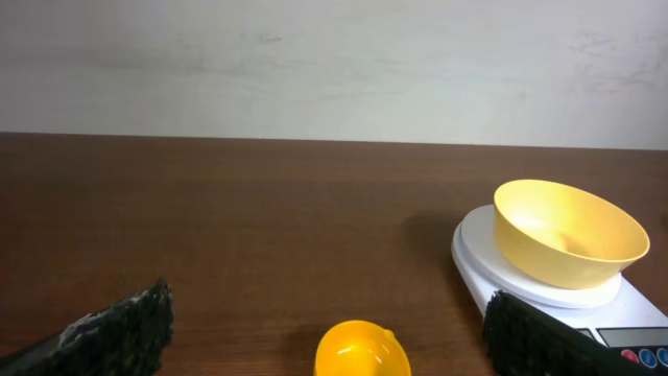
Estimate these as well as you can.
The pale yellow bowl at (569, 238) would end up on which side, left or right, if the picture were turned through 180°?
Left
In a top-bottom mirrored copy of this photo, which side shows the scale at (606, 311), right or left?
Right
